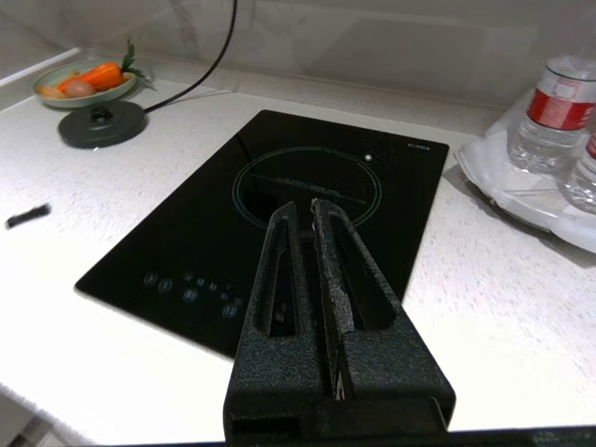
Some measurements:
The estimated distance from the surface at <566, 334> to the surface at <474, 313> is 3.0 in.
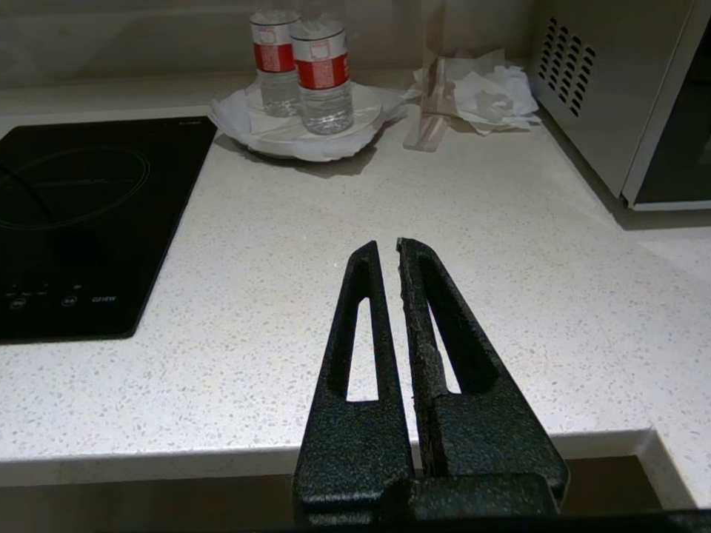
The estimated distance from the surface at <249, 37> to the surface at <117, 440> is 23.2 in.
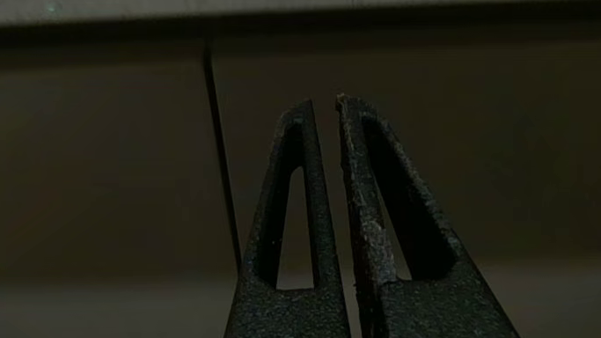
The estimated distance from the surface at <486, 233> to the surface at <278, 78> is 5.3 in.
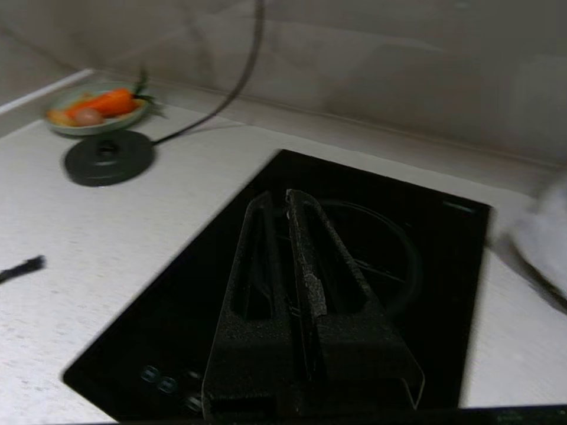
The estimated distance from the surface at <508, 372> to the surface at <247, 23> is 21.2 in.
